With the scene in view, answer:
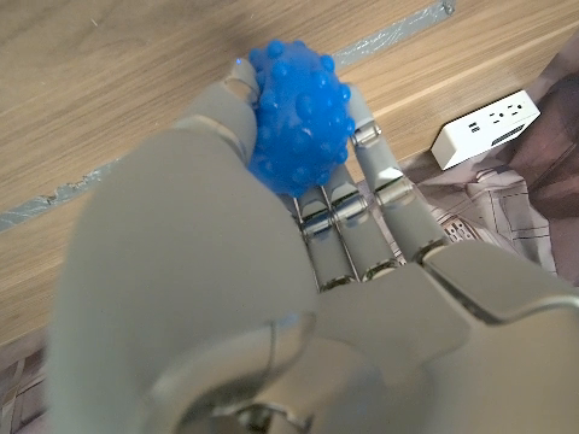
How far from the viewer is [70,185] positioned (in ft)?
0.866

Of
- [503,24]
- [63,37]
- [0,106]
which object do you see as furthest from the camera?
[503,24]

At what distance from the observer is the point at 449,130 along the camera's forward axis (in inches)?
15.59

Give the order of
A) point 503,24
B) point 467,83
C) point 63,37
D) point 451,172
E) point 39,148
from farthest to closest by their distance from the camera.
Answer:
1. point 451,172
2. point 467,83
3. point 503,24
4. point 39,148
5. point 63,37

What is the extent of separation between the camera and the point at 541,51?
0.318 m

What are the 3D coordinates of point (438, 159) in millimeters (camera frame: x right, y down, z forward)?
(264, -93, 449)

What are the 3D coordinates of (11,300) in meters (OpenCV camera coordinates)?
(-0.374, 0.106, 0.418)

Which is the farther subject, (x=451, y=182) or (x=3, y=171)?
(x=451, y=182)

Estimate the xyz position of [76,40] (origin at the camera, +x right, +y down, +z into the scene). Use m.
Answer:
(-0.117, -0.090, 0.169)

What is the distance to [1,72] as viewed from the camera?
174 mm

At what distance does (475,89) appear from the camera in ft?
1.137

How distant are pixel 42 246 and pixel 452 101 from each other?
0.526 meters

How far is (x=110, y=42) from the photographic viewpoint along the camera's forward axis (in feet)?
0.573

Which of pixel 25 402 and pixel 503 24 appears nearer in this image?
pixel 503 24

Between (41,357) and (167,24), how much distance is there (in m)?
0.588

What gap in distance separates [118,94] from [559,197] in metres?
0.607

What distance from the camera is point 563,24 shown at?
0.287m

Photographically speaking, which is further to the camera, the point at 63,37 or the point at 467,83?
the point at 467,83

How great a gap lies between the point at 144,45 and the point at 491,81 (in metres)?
0.405

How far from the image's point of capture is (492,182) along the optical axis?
1.389 feet

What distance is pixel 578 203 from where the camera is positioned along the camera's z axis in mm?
391

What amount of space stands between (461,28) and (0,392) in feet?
2.671

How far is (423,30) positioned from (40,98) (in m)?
0.292
